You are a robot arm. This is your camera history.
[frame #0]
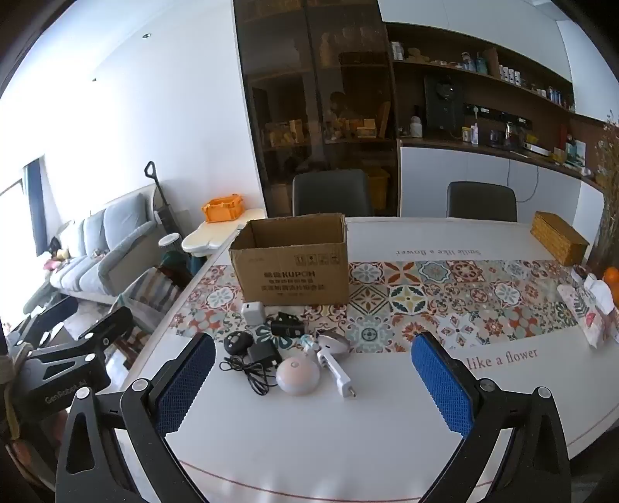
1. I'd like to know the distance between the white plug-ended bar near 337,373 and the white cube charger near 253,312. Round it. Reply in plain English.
~0.22 meters
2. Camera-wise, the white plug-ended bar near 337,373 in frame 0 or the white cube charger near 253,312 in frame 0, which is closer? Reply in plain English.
The white plug-ended bar is nearer the lens.
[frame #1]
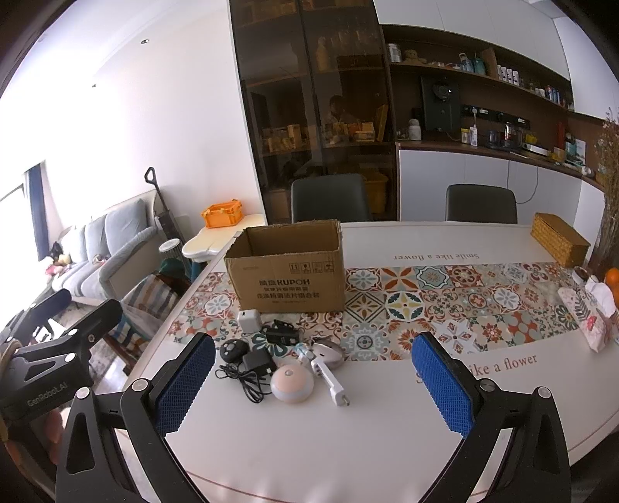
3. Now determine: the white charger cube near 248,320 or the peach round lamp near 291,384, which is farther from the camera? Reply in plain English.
I'd go with the white charger cube.
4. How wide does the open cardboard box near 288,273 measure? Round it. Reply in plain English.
0.23 meters
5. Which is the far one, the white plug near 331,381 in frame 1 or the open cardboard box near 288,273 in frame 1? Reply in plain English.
The open cardboard box, I'd say.
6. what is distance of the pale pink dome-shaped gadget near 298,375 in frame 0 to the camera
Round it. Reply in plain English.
Somewhere near 0.35 meters.
